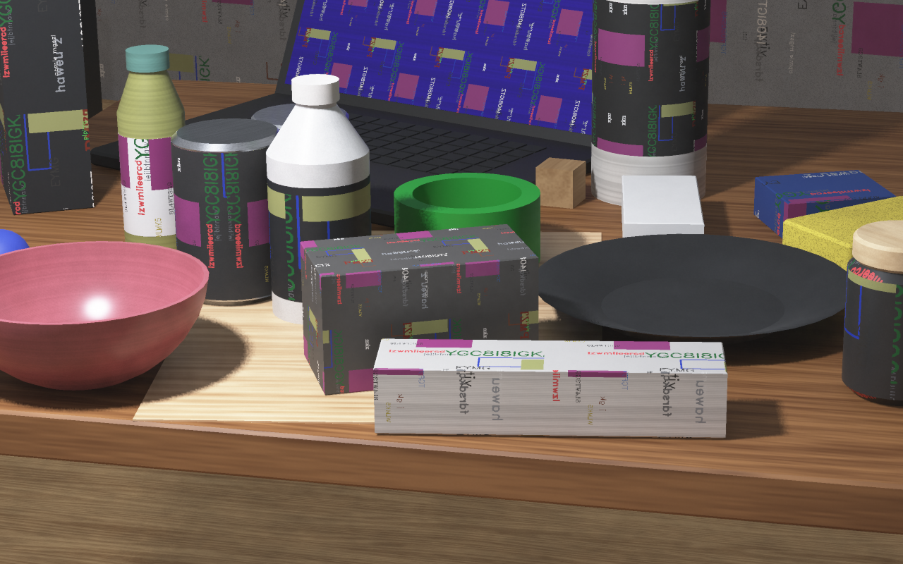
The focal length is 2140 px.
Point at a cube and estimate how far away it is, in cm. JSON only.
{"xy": [561, 182], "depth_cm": 161.0}
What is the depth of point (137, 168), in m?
1.495
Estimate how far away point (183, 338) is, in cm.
127.5
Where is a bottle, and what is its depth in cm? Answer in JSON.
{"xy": [148, 146], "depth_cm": 148.8}
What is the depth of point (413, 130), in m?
1.786
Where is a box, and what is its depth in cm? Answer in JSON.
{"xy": [412, 295], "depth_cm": 124.9}
